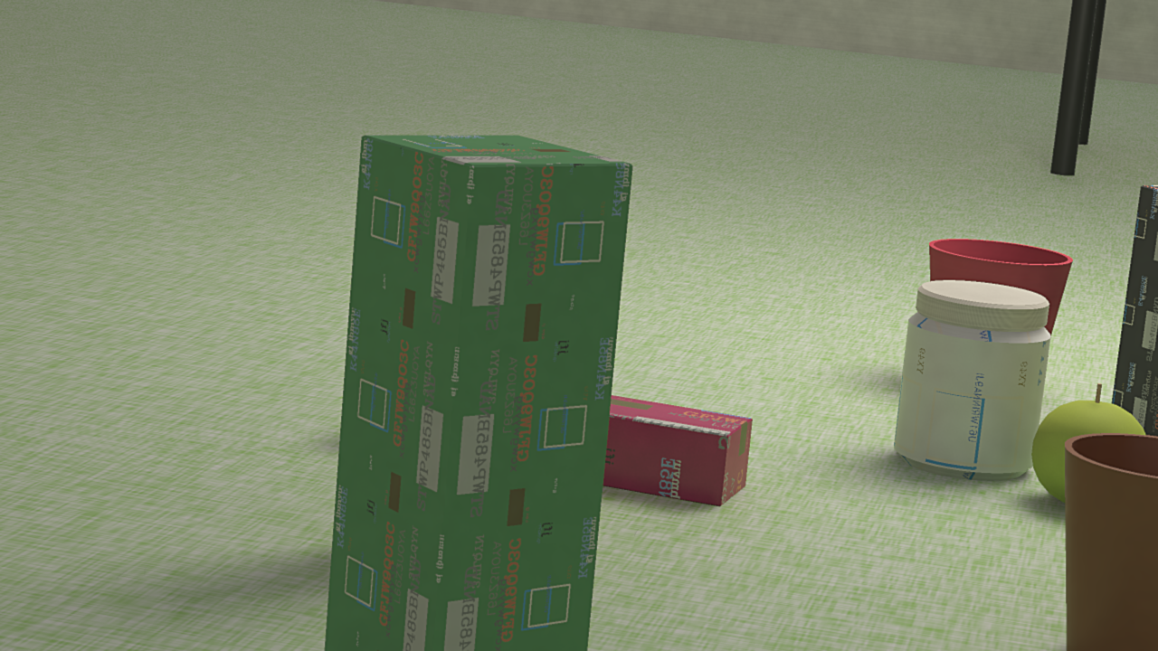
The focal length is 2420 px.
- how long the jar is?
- 0.11 meters or so.
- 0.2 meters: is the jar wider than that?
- No
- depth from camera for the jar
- Estimated at 1.31 meters.
